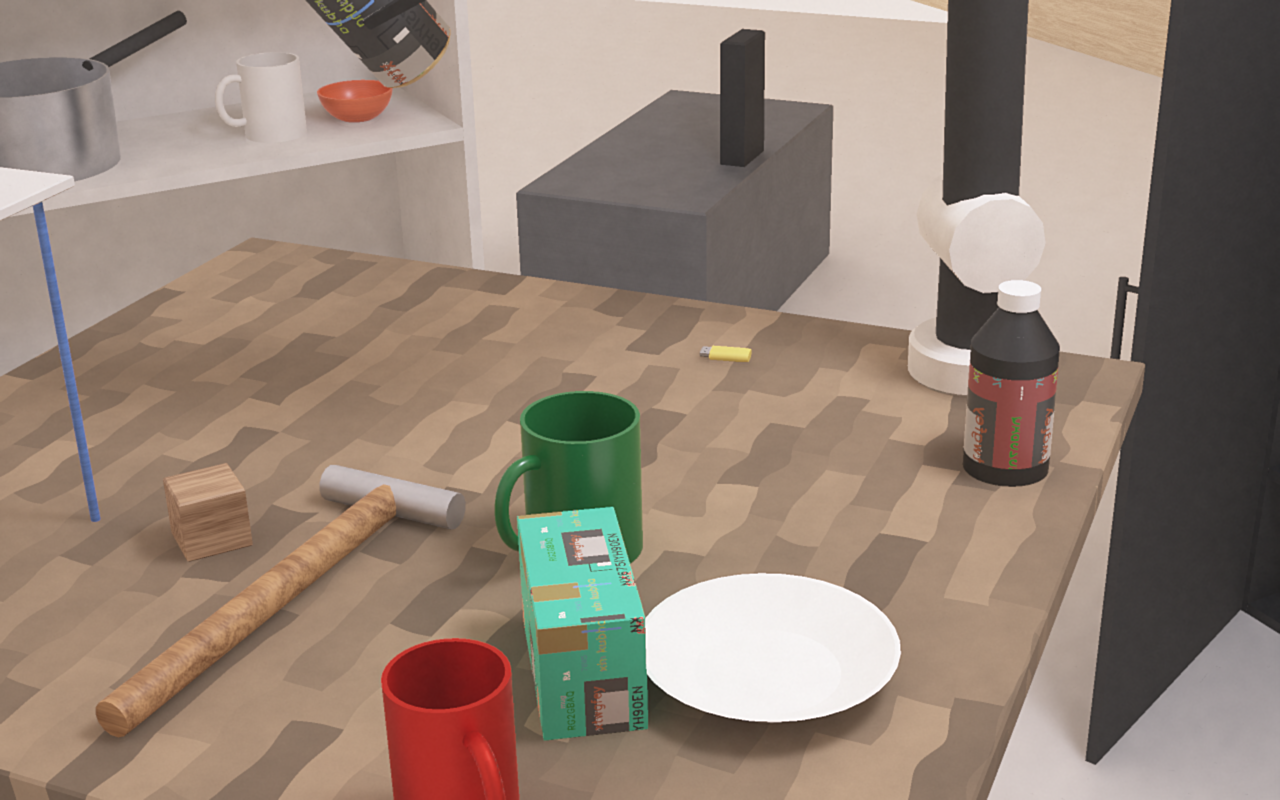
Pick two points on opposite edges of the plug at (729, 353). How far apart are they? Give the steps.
Physical size ≈ 4.4 cm
Edge pixels: (700, 351), (750, 355)
Apparent size = √((750 − 700)² + (355 − 351)²) = 50 px
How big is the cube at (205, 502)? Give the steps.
Physical size ≈ 6.1 cm
Edge pixels: (198, 470), (218, 553)
Apparent size = √((218 − 198)² + (553 − 470)²) = 85 px
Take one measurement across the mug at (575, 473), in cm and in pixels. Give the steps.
Physical size ≈ 9.4 cm
Edge pixels: (509, 466), (641, 480)
Apparent size = √((641 − 509)² + (480 − 466)²) = 133 px
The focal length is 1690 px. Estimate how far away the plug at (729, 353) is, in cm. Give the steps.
Depth = focal length × physical size / apparent size = 1690 × 4.4 / 50 = 148.7 cm
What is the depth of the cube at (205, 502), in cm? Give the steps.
Depth = focal length × physical size / apparent size = 1690 × 6.1 / 85 = 121.3 cm
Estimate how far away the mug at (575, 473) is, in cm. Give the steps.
Depth = focal length × physical size / apparent size = 1690 × 9.4 / 133 = 119.4 cm
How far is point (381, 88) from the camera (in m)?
2.363
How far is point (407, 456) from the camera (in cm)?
132.9
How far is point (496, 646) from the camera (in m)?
1.087
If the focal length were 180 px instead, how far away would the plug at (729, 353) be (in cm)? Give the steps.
Depth = focal length × physical size / apparent size = 180 × 4.4 / 50 = 15.8 cm
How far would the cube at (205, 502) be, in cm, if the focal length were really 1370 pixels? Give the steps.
Depth = focal length × physical size / apparent size = 1370 × 6.1 / 85 = 98.3 cm
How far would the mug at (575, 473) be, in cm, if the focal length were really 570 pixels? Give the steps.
Depth = focal length × physical size / apparent size = 570 × 9.4 / 133 = 40.3 cm
